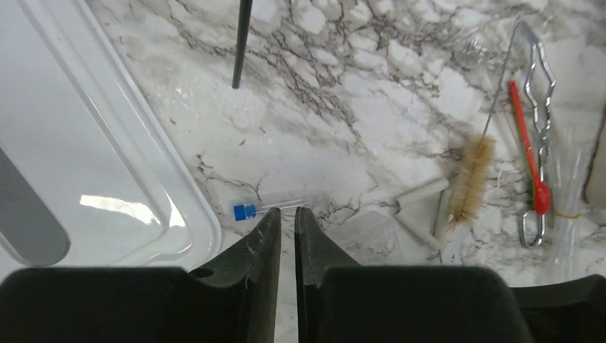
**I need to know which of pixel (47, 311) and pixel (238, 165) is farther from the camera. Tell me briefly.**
In this photo, of pixel (47, 311) and pixel (238, 165), the more distant one is pixel (238, 165).

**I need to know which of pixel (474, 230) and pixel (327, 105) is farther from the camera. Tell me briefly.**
In this photo, of pixel (474, 230) and pixel (327, 105), the more distant one is pixel (474, 230).

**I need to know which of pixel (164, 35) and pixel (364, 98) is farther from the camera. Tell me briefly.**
In this photo, of pixel (164, 35) and pixel (364, 98), the more distant one is pixel (364, 98).

